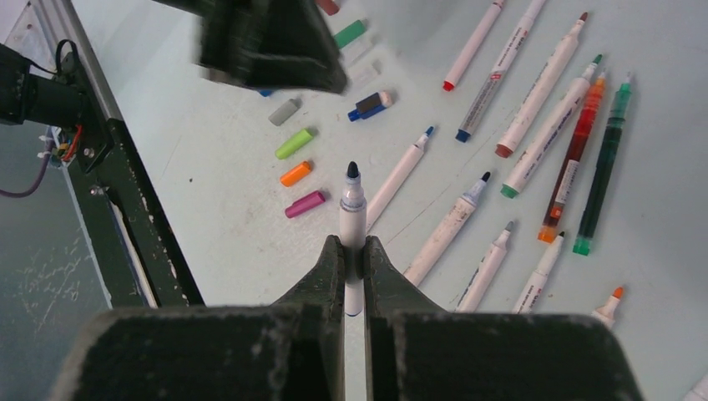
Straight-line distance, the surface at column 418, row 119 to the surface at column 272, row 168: 15.5 centimetres.
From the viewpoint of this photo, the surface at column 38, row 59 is 60.1 centimetres away.
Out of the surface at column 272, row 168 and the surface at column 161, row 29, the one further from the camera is the surface at column 161, row 29.
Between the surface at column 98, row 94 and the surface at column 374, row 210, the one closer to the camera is the surface at column 374, row 210.
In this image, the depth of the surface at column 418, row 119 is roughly 29.9 centimetres.
